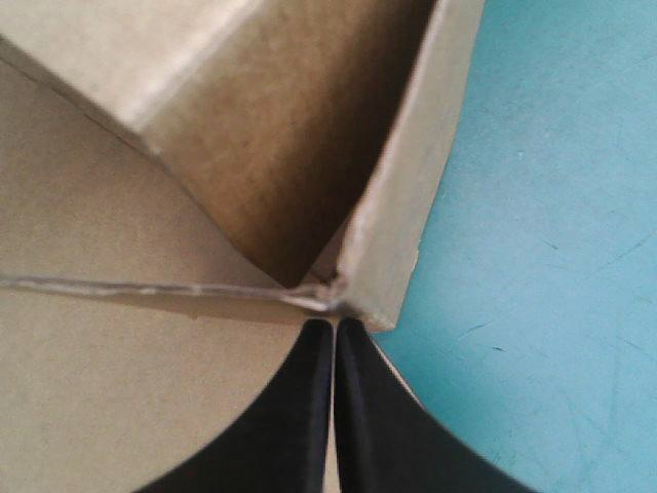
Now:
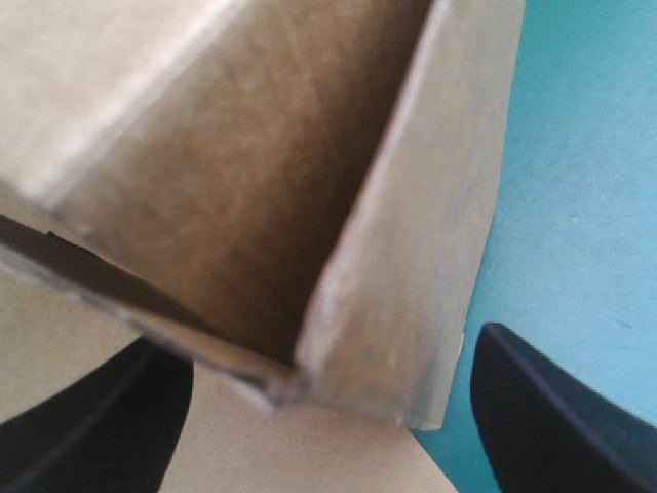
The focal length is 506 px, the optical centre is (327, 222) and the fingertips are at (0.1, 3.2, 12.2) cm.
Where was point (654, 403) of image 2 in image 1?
[566, 309]
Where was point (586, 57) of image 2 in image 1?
[545, 6]
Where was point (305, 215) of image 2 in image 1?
[302, 154]
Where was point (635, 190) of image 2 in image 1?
[575, 131]
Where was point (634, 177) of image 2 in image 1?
[575, 119]
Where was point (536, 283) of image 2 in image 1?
[481, 209]
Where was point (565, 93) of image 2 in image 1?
[523, 37]
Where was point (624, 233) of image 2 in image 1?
[561, 169]
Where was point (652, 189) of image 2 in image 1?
[588, 131]
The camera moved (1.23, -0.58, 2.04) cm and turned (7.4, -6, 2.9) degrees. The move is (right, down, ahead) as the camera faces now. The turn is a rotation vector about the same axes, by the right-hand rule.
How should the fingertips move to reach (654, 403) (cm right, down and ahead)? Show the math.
Same point in image 1: (566, 309)
Lens distortion: small
Corrected for the turn = (566, 309) rotated by (-7.4, 6, -2.9) degrees = (650, 371)
Disparity in y = 371 - 403 = -32 px
Pixels from centre = 371 - 222 = 149 px
Depth = (focal length × move down - pixels from centre × move ahead) / disparity = (506 × (-0.58) - 149 × 2.04) / (-32) = (-293.48 - 303.96) / (-32) = -597.44 / (-32) = 18.7 cm
Right of the camera = (x - centre x) × depth / focal length = (654 - 327) × 18.7 / 506 = 12.1 cm
Down from the camera = (y - centre y) × depth / focal length = (403 - 222) × 18.7 / 506 = 6.7 cm
From the fingertips = (right, down, depth) - fingertips = (12.1, 6.7, 18.7) - (0.1, 3.2, 12.2) = (12.0, 3.5, 6.5) cm
Is that point where the fingertips would close? no
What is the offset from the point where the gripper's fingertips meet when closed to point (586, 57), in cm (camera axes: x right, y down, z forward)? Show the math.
Same point in image 1: (545, 6)
Lens distortion: small
Corrected for the turn = (545, 6) rotated by (-7.4, 6, -2.9) degrees = (589, 59)
Disparity in x = 589 - 586 = 3 px, too small to triangulate
Depth by eye ≈ 24.9 cm
Right of the camera = (x - centre x) × depth / focal length = (586 - 327) × 24.9 / 506 = 12.7 cm
Down from the camera = (y - centre y) × depth / focal length = (57 - 222) × 24.9 / 506 = -8.1 cm
From the fingertips = (right, down, depth) - fingertips = (12.7, -8.1, 24.9) - (0.1, 3.2, 12.2) = (12.6, -11.3, 12.7) cm
Is that point where the fingertips would close? no
